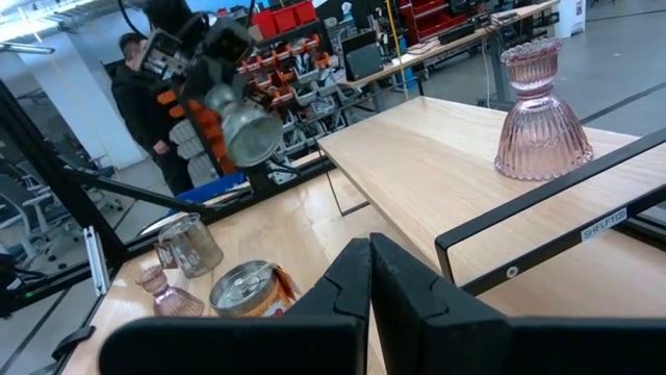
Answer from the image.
From the camera's point of view, which is nearer: the person at (135, 95) or pixel (531, 258)?
Answer: Should be pixel (531, 258).
the depth at pixel (435, 336)?
Answer: I'd estimate 0.05m.
pixel (441, 33) vs pixel (442, 266), which is further away
Answer: Pixel (441, 33) is more distant.
Could you estimate how far pixel (319, 135) is from the camera?
Answer: 2.42m, roughly.
Can you tell how far pixel (147, 117) is from the camera?
Answer: About 2.68m.
Is the camera more than 2m away from pixel (216, 179)?
Answer: Yes.
